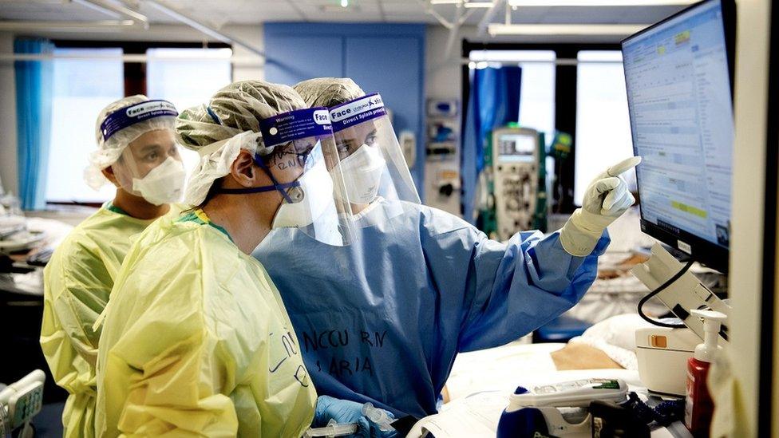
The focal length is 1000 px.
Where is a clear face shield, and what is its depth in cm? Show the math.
Location: (306, 175)
Endpoints: (287, 112), (329, 243)
Span in the image = sqrt((329 - 287)^2 + (243 - 112)^2) = 138 px
Actual span ≈ 23.9 cm
Depth = focal length * actual span / span in the image = 1000 * 23.9 / 138 = 173.2 cm
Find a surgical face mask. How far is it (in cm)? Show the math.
Location: (307, 199)
Endpoints: (284, 227), (328, 173)
Span in the image = sqrt((328 - 284)^2 + (227 - 173)^2) = 70 px
Actual span ≈ 12.2 cm
Depth = focal length * actual span / span in the image = 1000 * 12.2 / 70 = 174.3 cm
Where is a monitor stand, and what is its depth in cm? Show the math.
Location: (680, 290)
Endpoints: (647, 260), (728, 336)
Span in the image = sqrt((728 - 647)^2 + (336 - 260)^2) = 111 px
Actual span ≈ 18.1 cm
Depth = focal length * actual span / span in the image = 1000 * 18.1 / 111 = 163.1 cm
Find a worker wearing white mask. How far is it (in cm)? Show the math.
Location: (420, 270)
Endpoints: (270, 273), (595, 266)
Span in the image = sqrt((595 - 270)^2 + (273 - 266)^2) = 325 px
Actual span ≈ 62.4 cm
Depth = focal length * actual span / span in the image = 1000 * 62.4 / 325 = 192.0 cm
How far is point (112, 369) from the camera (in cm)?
147.4
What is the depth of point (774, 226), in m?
1.070
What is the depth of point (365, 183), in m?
1.915
